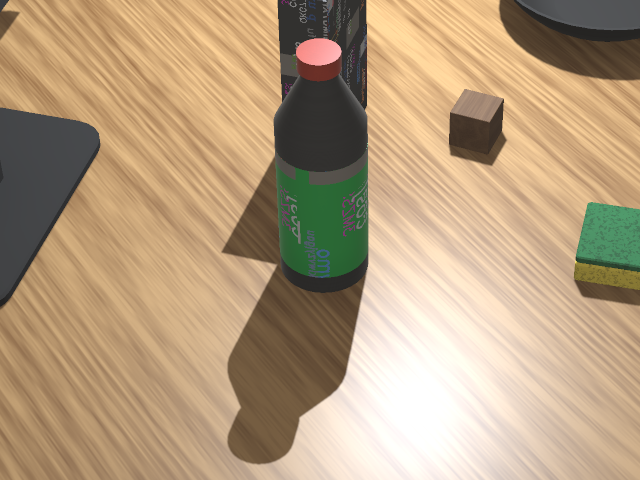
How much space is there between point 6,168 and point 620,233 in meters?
0.470

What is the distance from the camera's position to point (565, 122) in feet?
4.666

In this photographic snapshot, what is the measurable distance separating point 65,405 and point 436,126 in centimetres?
39.5

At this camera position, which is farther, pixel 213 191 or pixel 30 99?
pixel 30 99

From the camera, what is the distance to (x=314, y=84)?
3.879ft

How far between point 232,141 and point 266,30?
0.495ft

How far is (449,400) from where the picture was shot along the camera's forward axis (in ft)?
3.950

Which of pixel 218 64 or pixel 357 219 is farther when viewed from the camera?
pixel 218 64

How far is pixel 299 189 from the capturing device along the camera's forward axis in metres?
1.223

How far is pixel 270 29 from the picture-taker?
1.524 meters

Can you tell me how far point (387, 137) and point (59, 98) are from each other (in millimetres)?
272

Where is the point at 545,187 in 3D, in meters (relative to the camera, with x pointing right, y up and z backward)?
(0.172, 0.040, -1.364)

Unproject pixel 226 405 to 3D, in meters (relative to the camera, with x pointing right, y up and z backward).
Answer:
(-0.063, -0.112, -1.205)

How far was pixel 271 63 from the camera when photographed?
148.9 centimetres

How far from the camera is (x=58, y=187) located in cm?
136.1

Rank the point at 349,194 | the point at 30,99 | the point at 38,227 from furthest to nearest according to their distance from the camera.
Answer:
the point at 30,99, the point at 38,227, the point at 349,194

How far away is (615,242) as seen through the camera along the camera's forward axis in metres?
1.281
